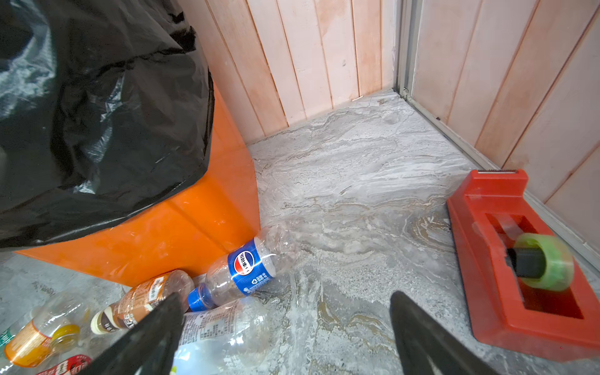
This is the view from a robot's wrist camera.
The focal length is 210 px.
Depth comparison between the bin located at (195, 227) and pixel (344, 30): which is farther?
That's pixel (344, 30).
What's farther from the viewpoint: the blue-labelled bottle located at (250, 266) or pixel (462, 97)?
Pixel (462, 97), I'd say.
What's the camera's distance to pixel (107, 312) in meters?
It's about 0.306 m away.
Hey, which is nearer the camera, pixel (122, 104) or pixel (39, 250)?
Pixel (122, 104), I think.
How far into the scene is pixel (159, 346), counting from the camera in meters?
0.078 m.
